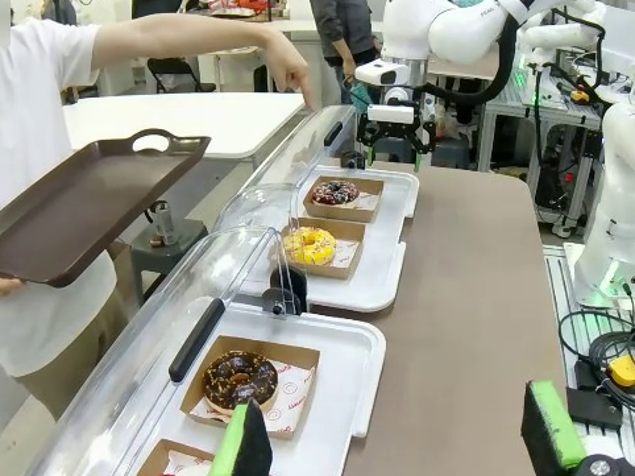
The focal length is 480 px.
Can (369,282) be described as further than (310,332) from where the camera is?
Yes

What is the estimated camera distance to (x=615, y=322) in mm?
837

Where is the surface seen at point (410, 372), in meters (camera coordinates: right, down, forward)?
(0.120, 0.175, 0.598)

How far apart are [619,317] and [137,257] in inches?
63.93

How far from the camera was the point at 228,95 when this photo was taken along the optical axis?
1782mm

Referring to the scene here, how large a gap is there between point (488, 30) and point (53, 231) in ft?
2.296

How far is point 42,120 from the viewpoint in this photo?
0.661 metres

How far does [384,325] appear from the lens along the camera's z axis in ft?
2.209

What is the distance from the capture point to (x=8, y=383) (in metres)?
1.684

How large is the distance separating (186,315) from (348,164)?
2.221 ft

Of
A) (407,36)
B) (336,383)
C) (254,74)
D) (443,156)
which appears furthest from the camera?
(254,74)

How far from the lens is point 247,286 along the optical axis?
0.727 meters

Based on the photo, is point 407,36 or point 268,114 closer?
point 407,36

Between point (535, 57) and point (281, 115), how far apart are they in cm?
154.2

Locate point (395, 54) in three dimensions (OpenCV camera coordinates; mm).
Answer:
(129, -313, 766)

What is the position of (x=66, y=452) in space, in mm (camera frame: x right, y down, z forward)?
(-207, 170, 323)

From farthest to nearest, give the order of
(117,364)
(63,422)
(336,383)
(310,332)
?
1. (310,332)
2. (336,383)
3. (117,364)
4. (63,422)

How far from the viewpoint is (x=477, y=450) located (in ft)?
1.608

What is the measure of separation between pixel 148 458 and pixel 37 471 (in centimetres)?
16.8

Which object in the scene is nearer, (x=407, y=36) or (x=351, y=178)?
(x=407, y=36)

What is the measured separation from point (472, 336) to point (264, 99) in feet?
4.275

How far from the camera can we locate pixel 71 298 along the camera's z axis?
2.499 ft

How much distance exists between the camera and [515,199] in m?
0.982
